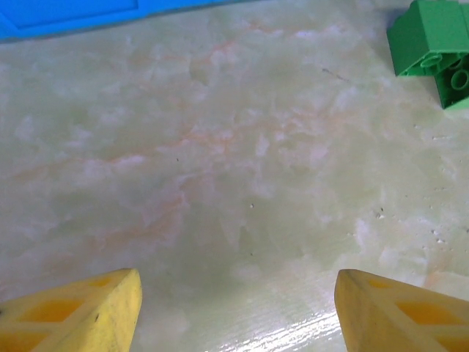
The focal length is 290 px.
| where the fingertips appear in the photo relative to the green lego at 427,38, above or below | below |
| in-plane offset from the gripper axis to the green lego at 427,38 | 4.8 inches to the right, 2.4 inches up |
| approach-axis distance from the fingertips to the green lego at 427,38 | 5.4 inches |
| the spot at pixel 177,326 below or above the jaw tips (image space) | below |
